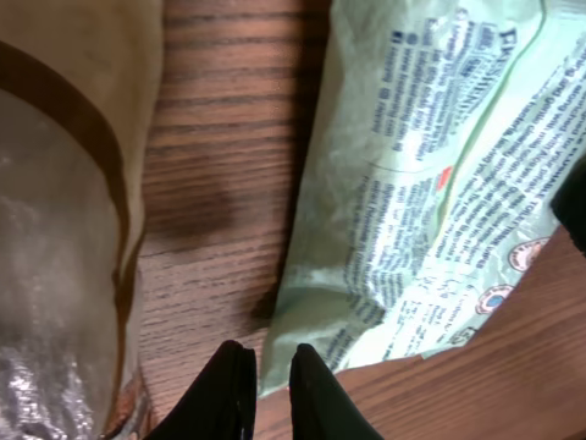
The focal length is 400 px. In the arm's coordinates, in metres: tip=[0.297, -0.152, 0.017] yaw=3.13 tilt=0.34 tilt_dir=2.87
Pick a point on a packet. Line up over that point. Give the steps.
Packet: pixel (475, 87)
Spot straight below the gripper: (234, 287)
Gap right in the image ≈ 0.041 m
Gap up in the image ≈ 0.061 m
Image right, in the arm's axes = (cos(yaw), sin(yaw)) = (cos(3.13), sin(3.13)) = (-1.000, 0.012)
Image up, in the arm's axes = (-sin(yaw), cos(yaw)) = (-0.012, -1.000)
Move = gap right × image right + gap up × image up = 0.041 × (-1.000, 0.012) + 0.061 × (-0.012, -1.000) = (-0.042, -0.061) m
Target = tip + move = (0.297, -0.152) + (-0.042, -0.061) = (0.255, -0.213) m
Length of the move = √((-0.042)² + (-0.061)²) = 0.074 m
Lined up before the move (within 0.02 m)? 0.074 ≥ 0.02, so no
